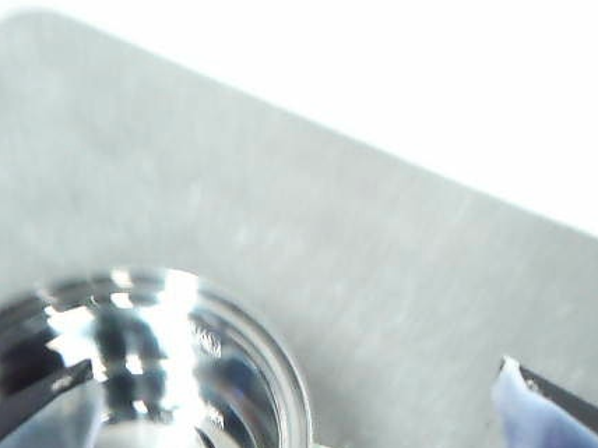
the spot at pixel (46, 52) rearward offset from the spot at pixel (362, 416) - 30 cm
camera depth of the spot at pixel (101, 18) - 87 cm
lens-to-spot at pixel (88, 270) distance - 59 cm
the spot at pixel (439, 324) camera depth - 59 cm
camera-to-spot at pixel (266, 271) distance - 61 cm
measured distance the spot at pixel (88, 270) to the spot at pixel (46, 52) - 37 cm
